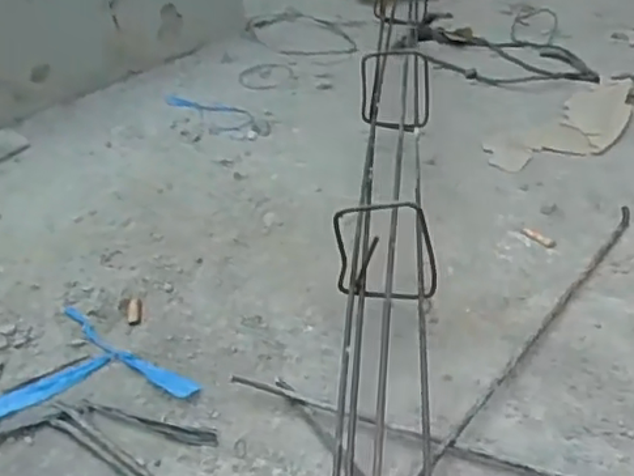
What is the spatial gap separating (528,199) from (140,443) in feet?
1.56

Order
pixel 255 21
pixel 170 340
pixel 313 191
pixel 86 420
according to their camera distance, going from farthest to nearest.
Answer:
pixel 255 21, pixel 313 191, pixel 170 340, pixel 86 420

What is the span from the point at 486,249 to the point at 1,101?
2.284 feet

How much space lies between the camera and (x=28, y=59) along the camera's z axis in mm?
1025

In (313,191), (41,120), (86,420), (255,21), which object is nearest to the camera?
(86,420)

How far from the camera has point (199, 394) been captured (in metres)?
0.62

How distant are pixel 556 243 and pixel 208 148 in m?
0.46

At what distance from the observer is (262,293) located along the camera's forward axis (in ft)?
2.37

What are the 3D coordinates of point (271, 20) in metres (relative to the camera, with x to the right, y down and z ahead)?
(-0.079, -0.378, 1.276)

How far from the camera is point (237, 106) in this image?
104.0 centimetres

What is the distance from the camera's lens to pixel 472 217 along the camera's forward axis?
2.594 ft

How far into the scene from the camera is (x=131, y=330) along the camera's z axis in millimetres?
697

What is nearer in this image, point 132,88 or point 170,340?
point 170,340

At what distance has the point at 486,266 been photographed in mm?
729

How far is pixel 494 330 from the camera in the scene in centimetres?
64.5

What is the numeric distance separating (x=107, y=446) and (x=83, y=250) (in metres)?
0.29

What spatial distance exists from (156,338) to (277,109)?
0.44 metres

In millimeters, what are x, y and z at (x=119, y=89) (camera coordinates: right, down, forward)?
(-295, -222, 1106)

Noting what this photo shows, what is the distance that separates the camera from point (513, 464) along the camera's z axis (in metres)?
0.53

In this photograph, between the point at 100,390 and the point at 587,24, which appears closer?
the point at 100,390

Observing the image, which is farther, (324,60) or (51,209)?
(324,60)

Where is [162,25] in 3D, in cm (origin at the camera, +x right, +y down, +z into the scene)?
(-23.8, -32.9, 114.3)

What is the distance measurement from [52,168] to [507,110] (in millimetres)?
592
